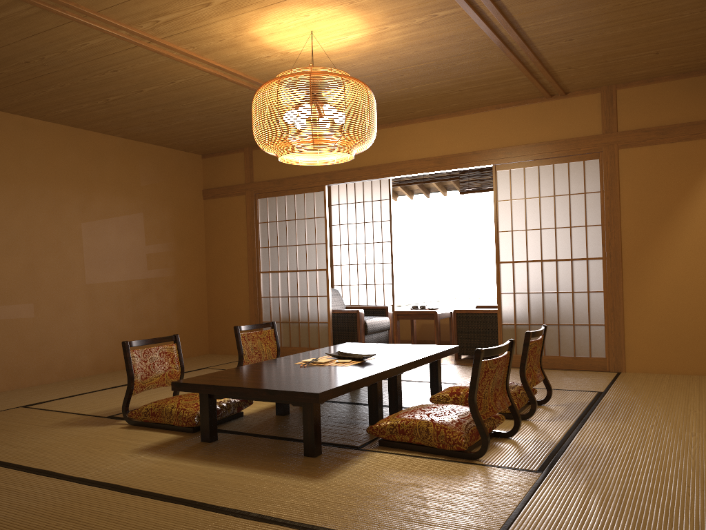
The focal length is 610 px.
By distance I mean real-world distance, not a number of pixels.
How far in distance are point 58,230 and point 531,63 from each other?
4560 mm

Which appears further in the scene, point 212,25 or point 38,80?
point 38,80

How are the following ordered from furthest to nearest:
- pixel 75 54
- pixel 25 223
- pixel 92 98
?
pixel 25 223, pixel 92 98, pixel 75 54

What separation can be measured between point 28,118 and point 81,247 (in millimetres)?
1298

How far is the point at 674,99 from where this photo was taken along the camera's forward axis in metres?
5.09

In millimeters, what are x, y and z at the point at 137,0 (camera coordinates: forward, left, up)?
(3417, 1204, 1546)

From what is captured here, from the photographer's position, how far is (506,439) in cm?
334

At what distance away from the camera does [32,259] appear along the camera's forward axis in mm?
5697

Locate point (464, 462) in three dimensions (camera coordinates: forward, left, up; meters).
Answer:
(2.97, -0.54, -0.90)

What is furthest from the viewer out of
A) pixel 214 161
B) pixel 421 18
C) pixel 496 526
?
pixel 214 161

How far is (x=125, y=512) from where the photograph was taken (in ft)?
8.08

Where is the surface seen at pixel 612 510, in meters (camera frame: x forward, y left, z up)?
(2.31, -0.98, -0.88)

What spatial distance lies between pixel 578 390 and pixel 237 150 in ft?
15.8

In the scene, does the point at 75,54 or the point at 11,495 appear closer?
the point at 11,495

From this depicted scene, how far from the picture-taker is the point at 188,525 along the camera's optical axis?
7.57ft

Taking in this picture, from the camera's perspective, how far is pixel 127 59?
4.32 m

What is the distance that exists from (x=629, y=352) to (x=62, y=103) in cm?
536

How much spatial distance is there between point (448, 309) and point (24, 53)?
4.83 meters

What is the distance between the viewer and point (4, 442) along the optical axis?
364 cm

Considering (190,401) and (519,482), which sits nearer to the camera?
(519,482)

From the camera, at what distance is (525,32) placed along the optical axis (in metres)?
4.08

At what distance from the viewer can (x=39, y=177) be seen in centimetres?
578

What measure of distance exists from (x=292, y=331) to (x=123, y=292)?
3.96 meters
